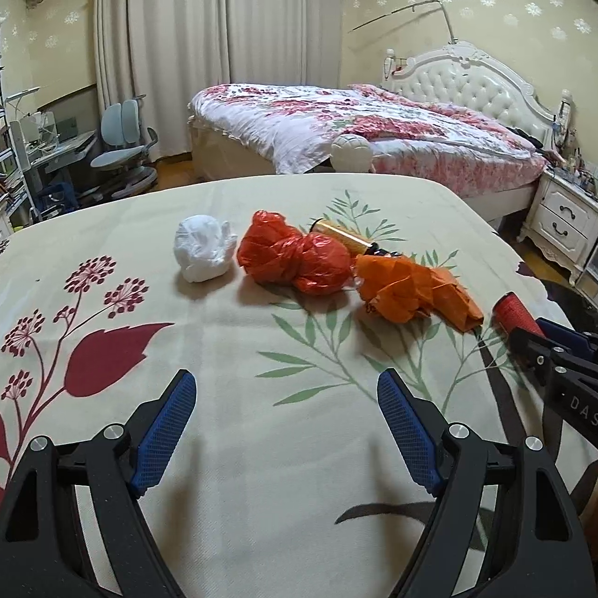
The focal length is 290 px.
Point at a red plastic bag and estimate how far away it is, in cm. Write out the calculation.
Location: (275, 252)
Opposite edges: (243, 236), (344, 283)
Size in pixels = sqrt((344 - 243)^2 + (283 - 236)^2) = 111 px
Physical size: about 7.0 cm
Depth = focal length * physical size / size in pixels = 290 * 7.0 / 111 = 18.3 cm
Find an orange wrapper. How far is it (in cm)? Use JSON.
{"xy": [401, 288], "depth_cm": 14.2}
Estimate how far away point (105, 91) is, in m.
1.581
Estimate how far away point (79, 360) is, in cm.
15.0
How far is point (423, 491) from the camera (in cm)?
10.0
